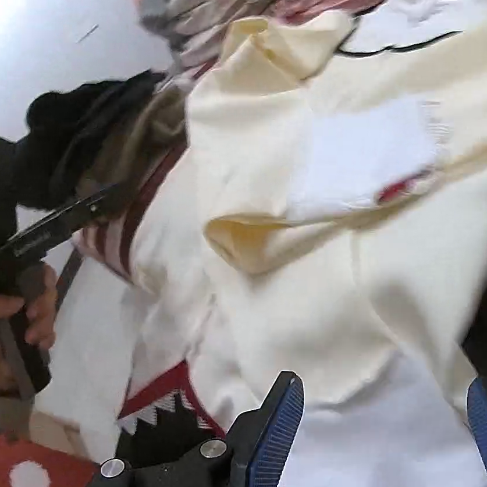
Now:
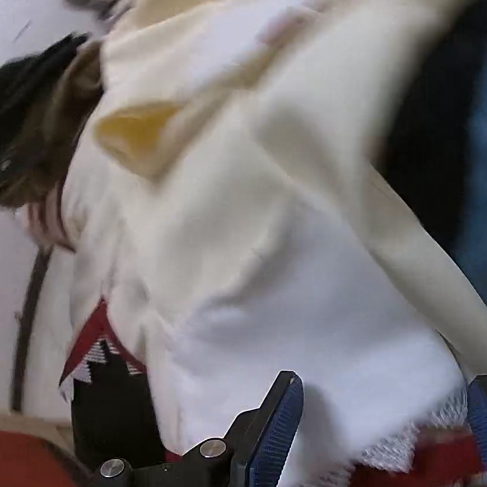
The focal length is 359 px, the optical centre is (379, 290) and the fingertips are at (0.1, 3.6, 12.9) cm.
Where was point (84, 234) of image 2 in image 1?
[167, 294]
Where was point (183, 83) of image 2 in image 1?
[293, 204]
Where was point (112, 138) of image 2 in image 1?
[219, 235]
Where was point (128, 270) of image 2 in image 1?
[217, 345]
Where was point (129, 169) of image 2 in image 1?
[228, 262]
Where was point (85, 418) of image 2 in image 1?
[139, 450]
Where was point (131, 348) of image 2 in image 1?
[210, 410]
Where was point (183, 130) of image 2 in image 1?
[288, 245]
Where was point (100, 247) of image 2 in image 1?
[186, 313]
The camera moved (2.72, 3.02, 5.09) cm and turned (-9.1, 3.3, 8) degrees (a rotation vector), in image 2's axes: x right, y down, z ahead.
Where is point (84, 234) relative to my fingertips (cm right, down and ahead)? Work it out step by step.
In image 1: (167, 294)
Lens distortion: too large to triangulate
Depth by eye: about 20.1 cm
Right of the camera: about -22.5 cm
Down from the camera: about -4.3 cm
Offset = (right, down, depth) - fingertips = (-22.5, -4.3, 20.1) - (0.1, 3.6, 12.9) = (-22.6, -7.9, 7.2) cm
Between the fingers? no
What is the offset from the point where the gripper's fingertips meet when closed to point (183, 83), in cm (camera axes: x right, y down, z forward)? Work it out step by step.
In image 1: (293, 204)
Lens distortion: too large to triangulate
Depth by eye: about 13.6 cm
Right of the camera: about -9.7 cm
Down from the camera: about -10.2 cm
Offset = (right, down, depth) - fingertips = (-9.7, -10.2, 13.6) - (0.1, 3.6, 12.9) = (-9.8, -13.8, 0.7) cm
Between the fingers? no
